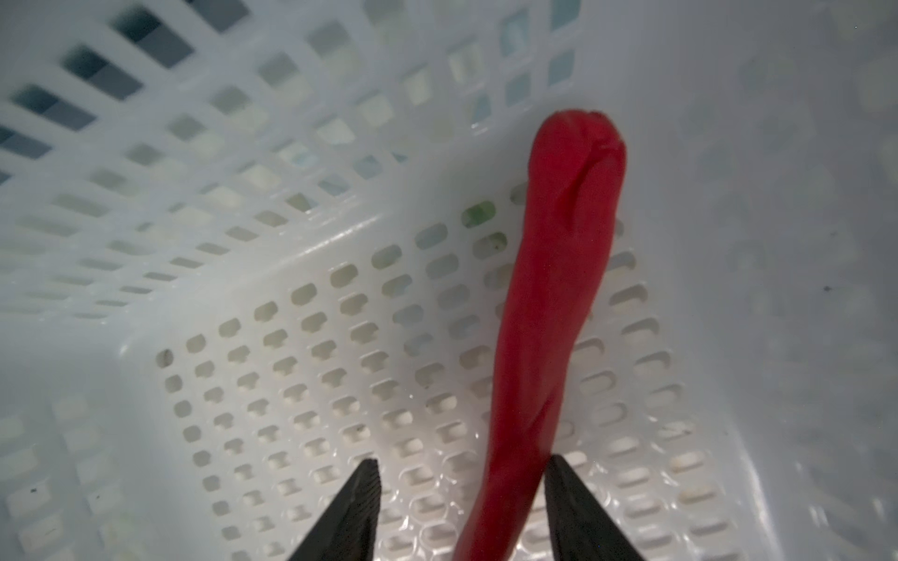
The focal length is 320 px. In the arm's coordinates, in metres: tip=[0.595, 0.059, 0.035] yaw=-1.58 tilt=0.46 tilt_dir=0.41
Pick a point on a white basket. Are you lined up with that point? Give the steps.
White basket: at (291, 340)
Where the gripper would land: (460, 452)
Error right in the picture ≈ -0.062 m
Error up in the picture ≈ 0.033 m
Picture right, in the arm's axes = (cos(yaw), sin(yaw)) = (cos(-1.58), sin(-1.58)) = (-0.009, -1.000)
Picture up, in the arm's axes = (-sin(yaw), cos(yaw)) = (1.000, -0.009)
Move = error right · picture right + error up · picture up = -0.062 · (-0.009, -1.000) + 0.033 · (1.000, -0.009) = (0.034, 0.062) m
New position = tip + move = (0.595, 0.059) + (0.034, 0.062) = (0.629, 0.121) m
Length of the move = √(0.034² + 0.062²) = 0.071 m
Lined up (within 0.02 m)? 0.071 ≥ 0.02, so no
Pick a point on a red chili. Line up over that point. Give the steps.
Red chili: at (548, 311)
Where the gripper would land: (460, 452)
Error right in the picture ≈ 0.027 m
Error up in the picture ≈ 0.046 m
Picture right, in the arm's axes = (cos(yaw), sin(yaw)) = (cos(-1.58), sin(-1.58)) = (-0.009, -1.000)
Picture up, in the arm's axes = (-sin(yaw), cos(yaw)) = (1.000, -0.009)
Move = error right · picture right + error up · picture up = 0.027 · (-0.009, -1.000) + 0.046 · (1.000, -0.009) = (0.046, -0.027) m
New position = tip + move = (0.595, 0.059) + (0.046, -0.027) = (0.641, 0.032) m
Length of the move = √(0.046² + (-0.027)²) = 0.053 m
Lined up before moving (within 0.02 m)? 0.053 ≥ 0.02, so no
